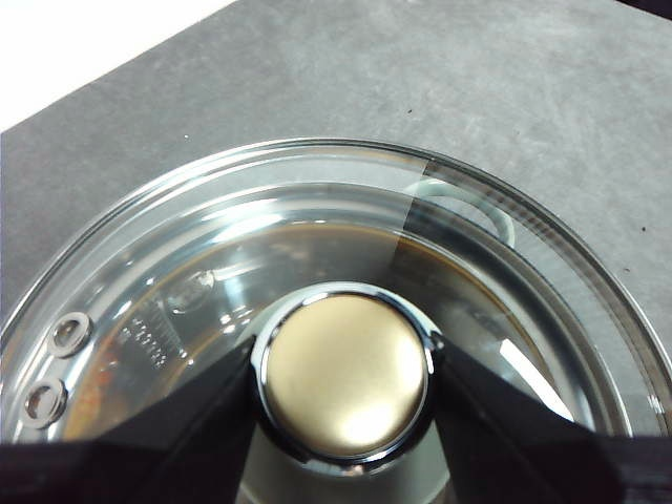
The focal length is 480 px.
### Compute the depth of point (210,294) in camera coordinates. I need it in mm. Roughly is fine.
185 millimetres

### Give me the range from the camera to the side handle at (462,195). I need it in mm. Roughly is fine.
195 millimetres

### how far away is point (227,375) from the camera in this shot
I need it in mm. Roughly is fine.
103 millimetres

